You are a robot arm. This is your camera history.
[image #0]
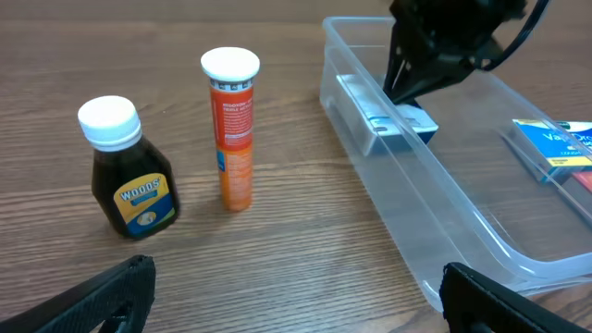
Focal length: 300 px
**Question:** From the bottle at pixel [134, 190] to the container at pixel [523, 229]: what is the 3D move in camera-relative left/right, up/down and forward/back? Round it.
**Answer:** Right 32 centimeters, down 4 centimeters and forward 8 centimeters.

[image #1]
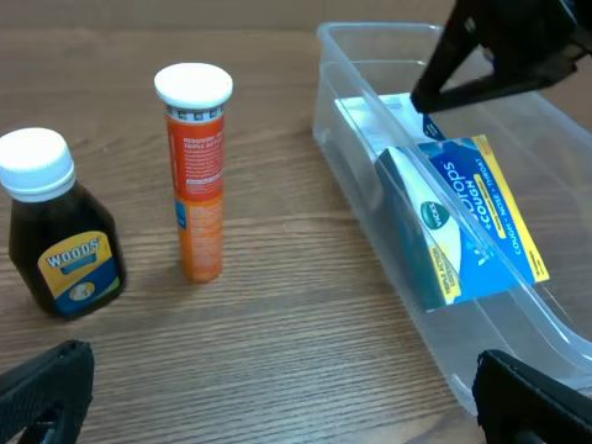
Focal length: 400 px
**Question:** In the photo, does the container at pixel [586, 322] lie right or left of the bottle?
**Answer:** Right.

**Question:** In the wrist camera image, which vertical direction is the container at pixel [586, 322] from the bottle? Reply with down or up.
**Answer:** Down.

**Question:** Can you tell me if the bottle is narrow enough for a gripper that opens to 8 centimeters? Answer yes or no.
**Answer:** Yes.

